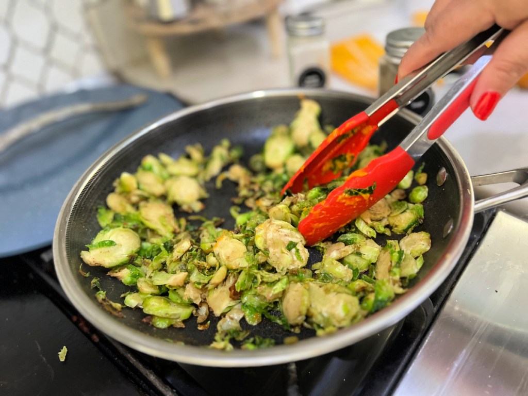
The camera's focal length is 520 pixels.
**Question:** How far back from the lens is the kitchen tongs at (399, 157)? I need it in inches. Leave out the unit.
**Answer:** 13.2

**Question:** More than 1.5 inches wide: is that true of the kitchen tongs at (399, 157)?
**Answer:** yes

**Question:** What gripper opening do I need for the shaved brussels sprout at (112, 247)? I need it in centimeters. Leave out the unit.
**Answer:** 2.7

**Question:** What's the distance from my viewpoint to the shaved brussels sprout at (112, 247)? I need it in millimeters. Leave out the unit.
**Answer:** 367

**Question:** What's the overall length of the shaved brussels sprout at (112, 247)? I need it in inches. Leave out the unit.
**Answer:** 1.7

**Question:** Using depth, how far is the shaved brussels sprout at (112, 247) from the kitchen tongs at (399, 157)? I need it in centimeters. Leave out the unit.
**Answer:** 20.8

